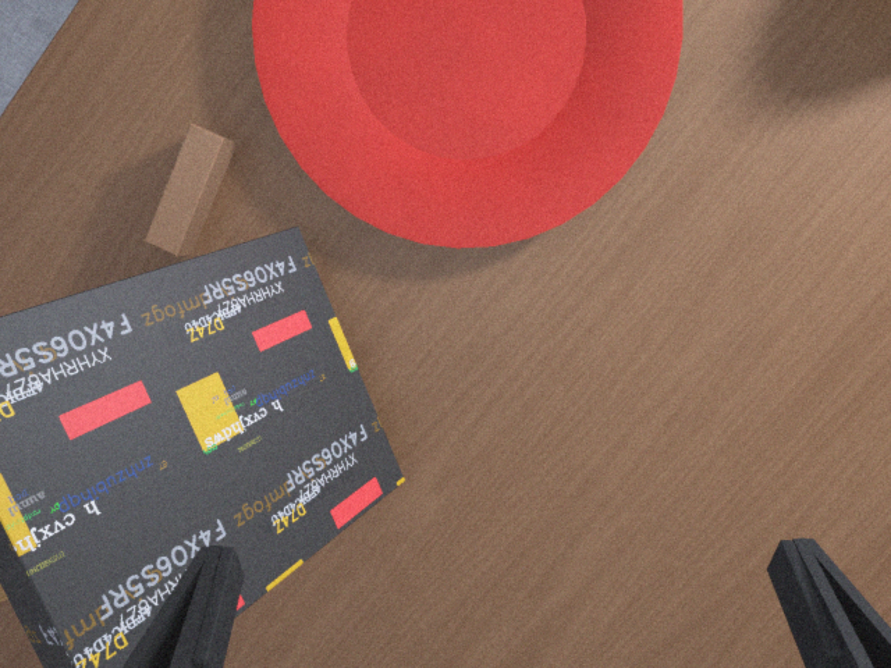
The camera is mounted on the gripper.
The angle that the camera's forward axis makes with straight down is 9°.
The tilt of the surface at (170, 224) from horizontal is 0°.
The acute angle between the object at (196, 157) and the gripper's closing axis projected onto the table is 64°.
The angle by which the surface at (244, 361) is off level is 55°.
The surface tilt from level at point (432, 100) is 0°.
